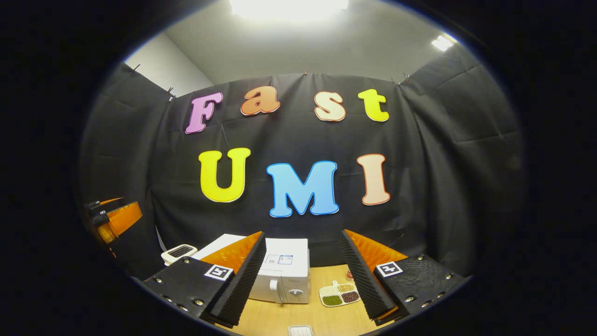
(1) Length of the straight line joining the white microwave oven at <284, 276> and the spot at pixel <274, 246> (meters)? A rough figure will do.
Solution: Approx. 0.20 m.
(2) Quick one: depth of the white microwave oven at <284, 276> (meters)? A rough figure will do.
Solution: Approx. 0.32 m.
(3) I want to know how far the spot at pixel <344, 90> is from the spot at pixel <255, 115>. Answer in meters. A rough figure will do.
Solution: Approx. 0.57 m.
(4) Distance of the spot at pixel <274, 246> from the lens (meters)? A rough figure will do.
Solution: Approx. 0.51 m.
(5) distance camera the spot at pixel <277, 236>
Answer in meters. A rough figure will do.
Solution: Approx. 0.66 m.
